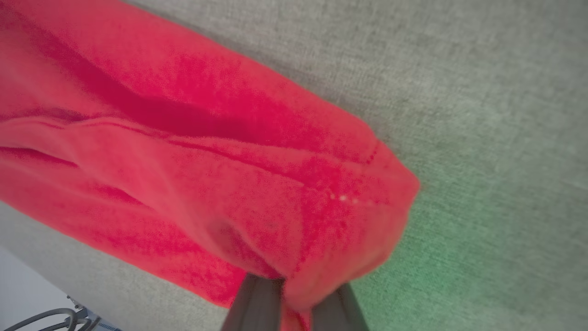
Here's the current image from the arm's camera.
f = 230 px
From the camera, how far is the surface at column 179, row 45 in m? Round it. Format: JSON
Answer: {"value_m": 0.08}
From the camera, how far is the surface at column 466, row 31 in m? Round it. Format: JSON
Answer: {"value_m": 0.07}
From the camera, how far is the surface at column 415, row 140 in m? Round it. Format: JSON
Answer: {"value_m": 0.08}
